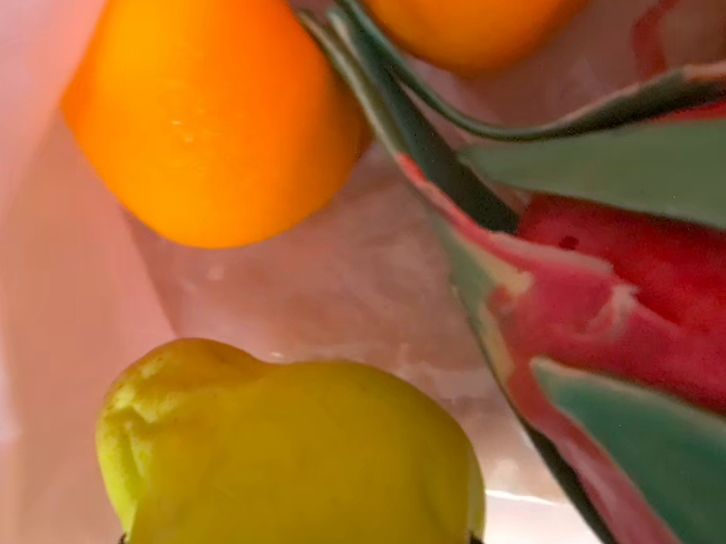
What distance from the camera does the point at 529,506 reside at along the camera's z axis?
5.80 inches

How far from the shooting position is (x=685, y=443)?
0.07 meters

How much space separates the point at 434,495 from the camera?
8.6 cm

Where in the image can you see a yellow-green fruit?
(278,448)

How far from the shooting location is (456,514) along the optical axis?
0.289 ft

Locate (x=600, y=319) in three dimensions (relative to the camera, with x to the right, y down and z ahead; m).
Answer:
(0.030, 0.005, 0.076)

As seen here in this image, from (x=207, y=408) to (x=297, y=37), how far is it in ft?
0.24

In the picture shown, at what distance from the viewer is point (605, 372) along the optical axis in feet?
0.25

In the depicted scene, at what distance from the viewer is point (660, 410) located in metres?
0.07

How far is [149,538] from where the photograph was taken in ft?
0.25

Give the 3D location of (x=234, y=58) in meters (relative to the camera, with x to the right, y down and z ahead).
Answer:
(-0.026, -0.040, 0.110)

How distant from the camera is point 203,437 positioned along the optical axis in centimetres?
8.5
